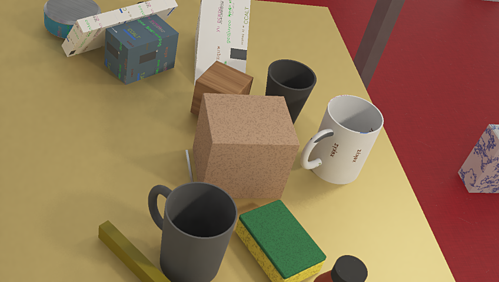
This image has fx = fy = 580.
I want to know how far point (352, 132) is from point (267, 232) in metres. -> 0.168 metres
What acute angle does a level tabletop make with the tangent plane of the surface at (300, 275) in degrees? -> 89 degrees
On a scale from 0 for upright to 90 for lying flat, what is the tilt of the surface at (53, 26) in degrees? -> 0 degrees
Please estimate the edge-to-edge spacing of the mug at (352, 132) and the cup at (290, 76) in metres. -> 0.041 metres
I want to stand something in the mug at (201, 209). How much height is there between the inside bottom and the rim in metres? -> 0.088 metres
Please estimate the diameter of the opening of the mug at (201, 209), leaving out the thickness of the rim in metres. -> 0.070 metres
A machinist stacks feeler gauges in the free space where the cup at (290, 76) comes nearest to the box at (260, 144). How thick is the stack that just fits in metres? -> 0.041 metres
